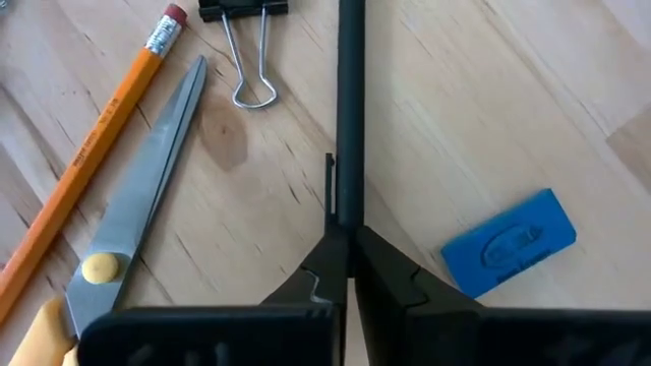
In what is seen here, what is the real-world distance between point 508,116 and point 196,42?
0.118 metres

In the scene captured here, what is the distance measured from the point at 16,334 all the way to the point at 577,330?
151 millimetres

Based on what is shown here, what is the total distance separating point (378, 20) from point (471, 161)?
0.063 meters

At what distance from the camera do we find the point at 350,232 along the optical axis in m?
0.104

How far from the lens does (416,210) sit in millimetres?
117

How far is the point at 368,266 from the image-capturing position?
8.0cm

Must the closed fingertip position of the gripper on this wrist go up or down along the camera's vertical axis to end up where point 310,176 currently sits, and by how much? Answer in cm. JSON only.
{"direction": "up", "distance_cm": 2.2}

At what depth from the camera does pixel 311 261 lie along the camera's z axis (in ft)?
0.255

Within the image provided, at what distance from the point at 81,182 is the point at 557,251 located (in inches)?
6.61

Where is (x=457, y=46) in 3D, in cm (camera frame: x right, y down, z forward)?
(4.9, -5.3, 12.3)

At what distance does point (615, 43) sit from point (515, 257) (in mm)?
93

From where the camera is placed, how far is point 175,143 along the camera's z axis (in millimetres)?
114

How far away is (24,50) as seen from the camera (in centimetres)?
11.7

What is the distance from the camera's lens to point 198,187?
0.115 meters

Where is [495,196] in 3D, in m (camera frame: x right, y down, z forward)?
(0.060, 0.004, 0.118)

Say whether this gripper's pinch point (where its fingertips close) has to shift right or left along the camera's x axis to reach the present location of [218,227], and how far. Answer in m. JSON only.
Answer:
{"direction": "left", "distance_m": 0.048}

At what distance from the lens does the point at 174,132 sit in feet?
0.377

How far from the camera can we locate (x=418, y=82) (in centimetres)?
12.1

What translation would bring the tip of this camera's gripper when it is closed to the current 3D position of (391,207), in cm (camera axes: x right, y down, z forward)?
(1.2, -1.1, 0.7)

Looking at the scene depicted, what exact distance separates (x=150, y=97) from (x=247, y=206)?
0.053 m

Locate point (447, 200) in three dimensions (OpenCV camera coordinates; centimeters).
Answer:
(4.3, 0.5, 11.7)

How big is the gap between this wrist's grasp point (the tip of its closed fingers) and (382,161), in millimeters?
31
